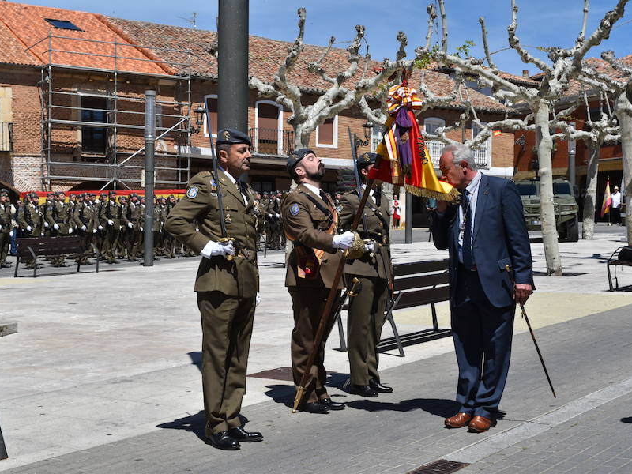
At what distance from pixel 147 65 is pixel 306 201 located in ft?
106

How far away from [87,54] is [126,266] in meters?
16.5

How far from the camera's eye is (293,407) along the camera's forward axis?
6698 millimetres

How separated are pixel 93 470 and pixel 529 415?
3.00 metres

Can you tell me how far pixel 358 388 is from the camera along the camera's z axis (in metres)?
7.14

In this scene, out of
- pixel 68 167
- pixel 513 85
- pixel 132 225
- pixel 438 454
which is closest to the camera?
pixel 438 454

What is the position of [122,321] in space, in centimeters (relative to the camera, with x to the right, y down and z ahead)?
(-242, 106, 1136)

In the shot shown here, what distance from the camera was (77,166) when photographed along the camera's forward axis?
3430 cm

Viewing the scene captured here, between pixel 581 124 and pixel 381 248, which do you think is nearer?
pixel 381 248

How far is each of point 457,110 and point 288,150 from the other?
12793 mm

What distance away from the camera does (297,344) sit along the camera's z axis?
6.67 meters

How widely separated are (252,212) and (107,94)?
3068 centimetres

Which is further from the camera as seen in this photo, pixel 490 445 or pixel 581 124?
pixel 581 124

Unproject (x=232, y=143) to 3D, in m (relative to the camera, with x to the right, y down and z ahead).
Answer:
(-0.54, -0.61, 5.89)

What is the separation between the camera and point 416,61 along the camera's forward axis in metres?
20.6

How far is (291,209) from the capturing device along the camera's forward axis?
6.49 metres

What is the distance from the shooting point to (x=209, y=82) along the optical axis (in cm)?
3837

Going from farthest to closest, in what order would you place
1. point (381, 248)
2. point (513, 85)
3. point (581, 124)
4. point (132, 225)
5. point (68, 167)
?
1. point (581, 124)
2. point (68, 167)
3. point (132, 225)
4. point (513, 85)
5. point (381, 248)

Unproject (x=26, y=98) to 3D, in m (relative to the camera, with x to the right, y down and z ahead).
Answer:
(-10.69, -5.12, 33.51)

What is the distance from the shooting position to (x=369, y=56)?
71.5 feet

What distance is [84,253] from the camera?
2162 centimetres

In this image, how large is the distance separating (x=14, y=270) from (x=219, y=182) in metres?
16.2

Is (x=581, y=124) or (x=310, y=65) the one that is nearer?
(x=310, y=65)
